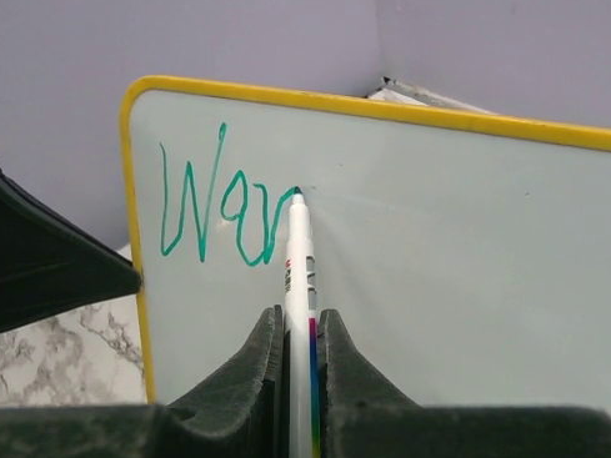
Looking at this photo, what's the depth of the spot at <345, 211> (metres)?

0.191 m

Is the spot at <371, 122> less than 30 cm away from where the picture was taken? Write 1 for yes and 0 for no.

1

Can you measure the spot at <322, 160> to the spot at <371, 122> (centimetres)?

2.4 cm

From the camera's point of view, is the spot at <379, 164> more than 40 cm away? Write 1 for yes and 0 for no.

0

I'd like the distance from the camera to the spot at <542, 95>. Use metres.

0.567 m

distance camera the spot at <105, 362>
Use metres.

0.455 m

